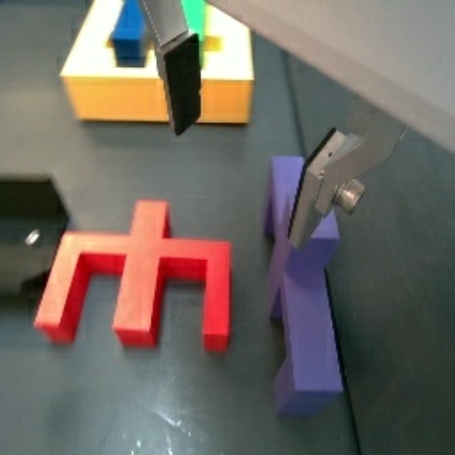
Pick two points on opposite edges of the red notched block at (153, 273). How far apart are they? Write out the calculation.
True span ≈ 15.4 cm
Endpoints: (53, 269), (228, 277)
Apparent span = √((228 - 53)² + (277 - 269)²) = 175 px
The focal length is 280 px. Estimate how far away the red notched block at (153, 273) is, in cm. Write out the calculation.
Depth = focal length × true span / apparent span = 280 × 15.4 / 175 = 24.6 cm
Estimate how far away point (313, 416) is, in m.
0.23
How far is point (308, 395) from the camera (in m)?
0.18
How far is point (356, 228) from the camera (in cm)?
26.5
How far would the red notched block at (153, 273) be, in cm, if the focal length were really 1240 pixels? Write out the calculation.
Depth = focal length × true span / apparent span = 1240 × 15.4 / 175 = 109.1 cm
